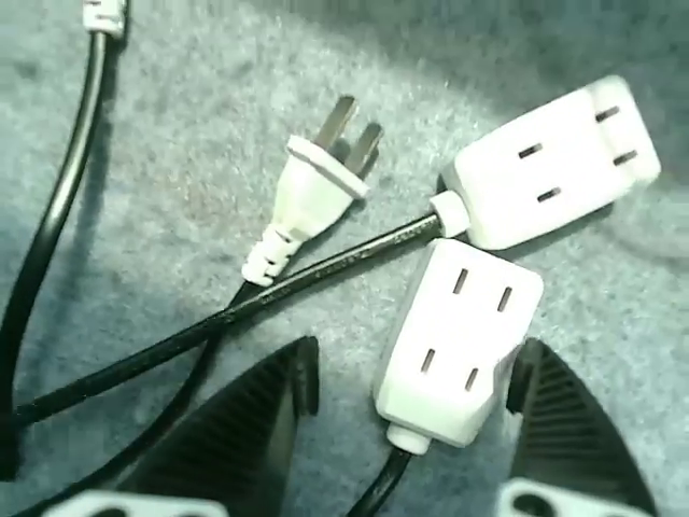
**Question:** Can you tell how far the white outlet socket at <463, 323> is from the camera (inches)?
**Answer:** ~4.9 in

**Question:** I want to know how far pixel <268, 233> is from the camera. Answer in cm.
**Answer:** ~12.9 cm

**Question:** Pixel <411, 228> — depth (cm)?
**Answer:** ~13.1 cm

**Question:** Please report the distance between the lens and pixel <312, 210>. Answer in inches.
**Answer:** ~5.0 in

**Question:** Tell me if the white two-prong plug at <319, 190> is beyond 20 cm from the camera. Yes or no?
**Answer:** No

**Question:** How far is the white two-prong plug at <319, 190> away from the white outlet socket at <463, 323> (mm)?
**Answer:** ~50 mm

